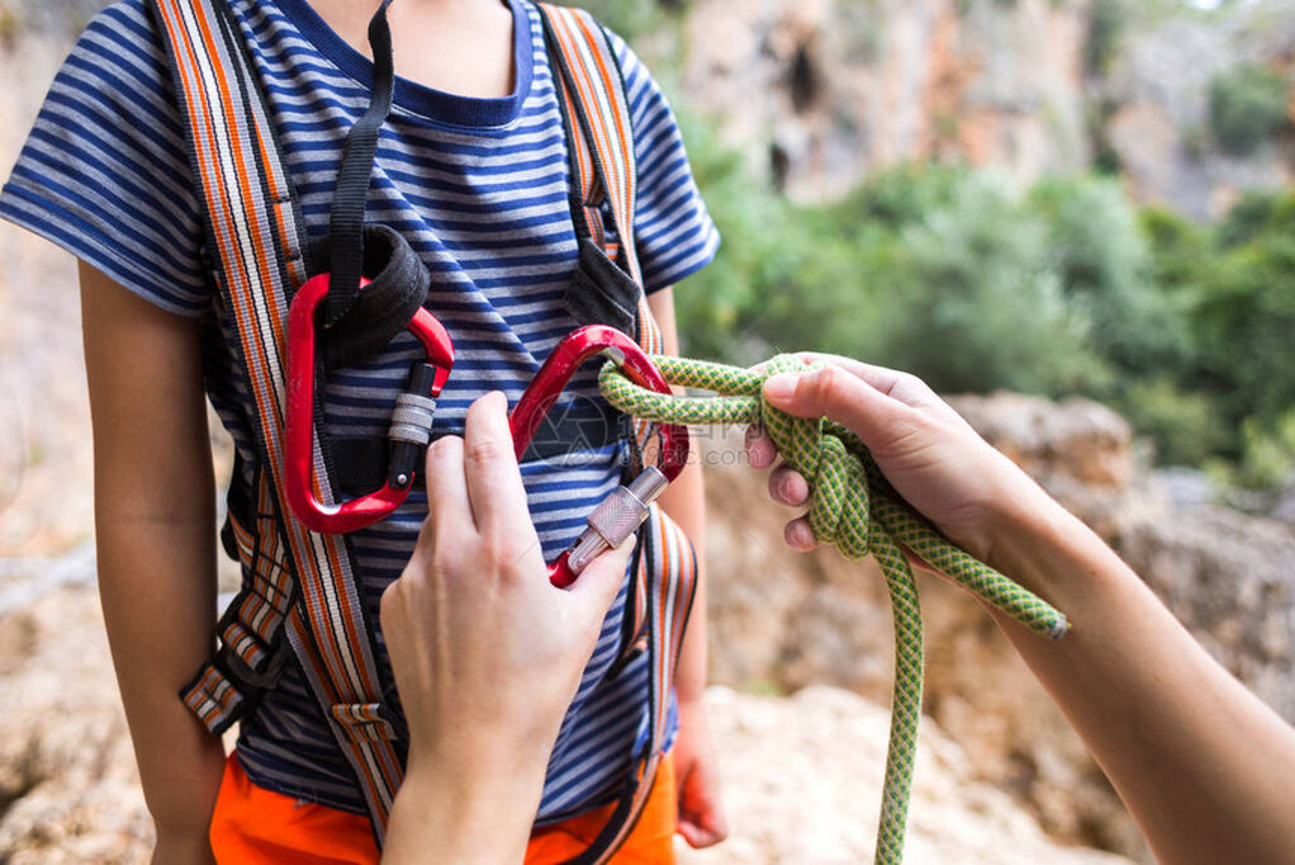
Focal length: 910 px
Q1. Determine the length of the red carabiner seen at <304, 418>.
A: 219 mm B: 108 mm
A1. B

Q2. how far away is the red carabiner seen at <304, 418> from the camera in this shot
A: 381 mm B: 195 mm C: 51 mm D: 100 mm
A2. A

